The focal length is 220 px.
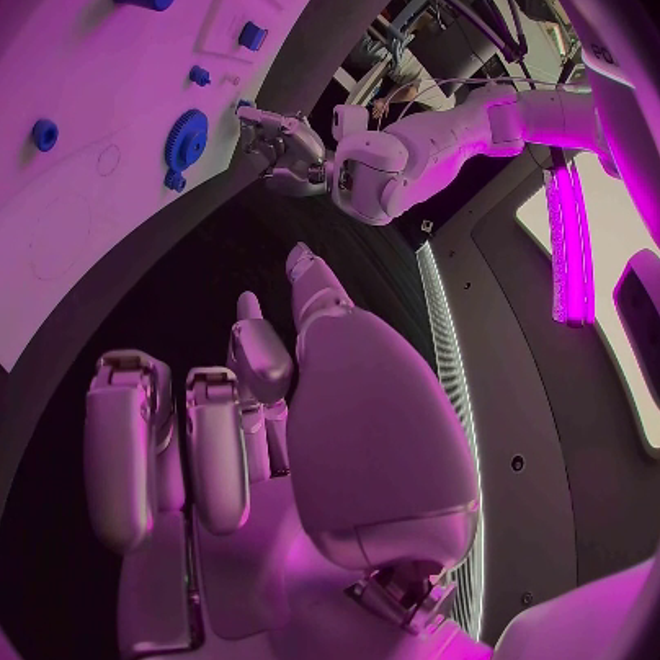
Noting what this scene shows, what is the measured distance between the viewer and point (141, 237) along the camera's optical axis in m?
0.211

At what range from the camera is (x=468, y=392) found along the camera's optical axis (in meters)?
1.450

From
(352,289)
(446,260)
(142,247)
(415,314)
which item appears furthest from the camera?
(446,260)

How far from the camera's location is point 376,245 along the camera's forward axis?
176.5 cm

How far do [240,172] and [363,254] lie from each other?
45.57 inches

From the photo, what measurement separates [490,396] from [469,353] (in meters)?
0.360

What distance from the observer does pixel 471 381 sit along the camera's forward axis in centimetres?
147.0

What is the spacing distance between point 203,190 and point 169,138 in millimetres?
174

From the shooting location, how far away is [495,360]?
1.376m

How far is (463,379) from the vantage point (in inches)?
59.78

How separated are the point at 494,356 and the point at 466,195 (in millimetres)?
1834

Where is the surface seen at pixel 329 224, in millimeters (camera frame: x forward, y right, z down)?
(1276, 2, -506)

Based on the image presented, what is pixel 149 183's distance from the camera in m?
0.166

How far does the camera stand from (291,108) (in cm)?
41.8

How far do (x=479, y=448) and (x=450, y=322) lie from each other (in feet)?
3.159

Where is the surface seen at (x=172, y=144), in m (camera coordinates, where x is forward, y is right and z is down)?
(0.156, -0.152, -0.154)

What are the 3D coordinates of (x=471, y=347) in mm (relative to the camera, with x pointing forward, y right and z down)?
(1600, 1148, 96)

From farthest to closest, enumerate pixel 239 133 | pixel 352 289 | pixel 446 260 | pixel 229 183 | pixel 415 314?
pixel 446 260 > pixel 415 314 > pixel 352 289 > pixel 229 183 > pixel 239 133

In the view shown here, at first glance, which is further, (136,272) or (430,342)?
(430,342)

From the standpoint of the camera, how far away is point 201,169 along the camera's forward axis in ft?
0.833

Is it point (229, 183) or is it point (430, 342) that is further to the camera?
point (430, 342)

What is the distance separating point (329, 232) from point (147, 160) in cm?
114.7
